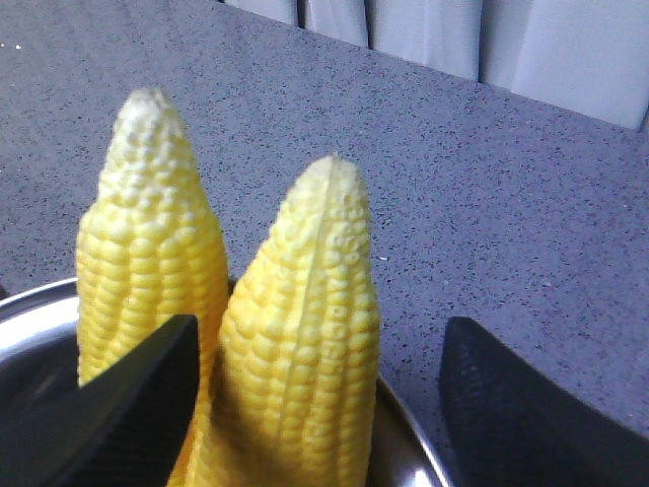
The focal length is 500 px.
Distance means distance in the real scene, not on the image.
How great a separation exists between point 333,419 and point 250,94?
0.430 m

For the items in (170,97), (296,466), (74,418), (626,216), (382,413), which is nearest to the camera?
(74,418)

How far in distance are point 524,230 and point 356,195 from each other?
0.278 m

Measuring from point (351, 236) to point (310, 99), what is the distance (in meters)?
0.389

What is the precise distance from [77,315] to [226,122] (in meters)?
0.308

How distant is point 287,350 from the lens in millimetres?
109

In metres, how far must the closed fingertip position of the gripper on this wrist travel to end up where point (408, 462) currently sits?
0.055

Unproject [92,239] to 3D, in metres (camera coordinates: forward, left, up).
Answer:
(0.135, 0.062, -0.003)

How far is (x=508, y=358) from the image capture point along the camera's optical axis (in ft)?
0.320

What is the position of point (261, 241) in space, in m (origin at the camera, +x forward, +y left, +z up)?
(0.379, 0.049, -0.011)

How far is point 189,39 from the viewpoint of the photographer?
582 millimetres

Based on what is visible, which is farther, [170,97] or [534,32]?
[170,97]

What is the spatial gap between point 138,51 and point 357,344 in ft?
1.848

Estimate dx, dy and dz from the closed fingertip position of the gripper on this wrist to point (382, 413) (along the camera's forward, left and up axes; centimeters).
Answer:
(3.5, -1.7, -2.7)

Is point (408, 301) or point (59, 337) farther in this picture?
point (408, 301)

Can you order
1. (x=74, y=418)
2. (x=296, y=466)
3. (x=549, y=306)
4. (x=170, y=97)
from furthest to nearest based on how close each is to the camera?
(x=170, y=97) → (x=549, y=306) → (x=296, y=466) → (x=74, y=418)

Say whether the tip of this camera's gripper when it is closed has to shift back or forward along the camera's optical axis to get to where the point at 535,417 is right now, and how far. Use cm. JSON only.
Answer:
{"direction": "back", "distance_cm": 4.2}

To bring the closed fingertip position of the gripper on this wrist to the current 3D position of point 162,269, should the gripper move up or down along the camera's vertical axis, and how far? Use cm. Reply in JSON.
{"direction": "up", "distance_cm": 1.9}

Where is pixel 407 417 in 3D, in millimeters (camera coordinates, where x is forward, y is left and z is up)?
(154, -25, -58)

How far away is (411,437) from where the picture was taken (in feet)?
0.497

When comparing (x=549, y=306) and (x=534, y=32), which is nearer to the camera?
(x=549, y=306)

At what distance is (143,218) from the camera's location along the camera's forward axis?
13.5 cm

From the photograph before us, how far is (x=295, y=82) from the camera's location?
502mm

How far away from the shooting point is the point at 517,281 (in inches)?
13.07

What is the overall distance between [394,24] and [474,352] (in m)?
0.433

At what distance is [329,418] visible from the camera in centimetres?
11.2

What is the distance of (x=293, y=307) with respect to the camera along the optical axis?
0.366 feet
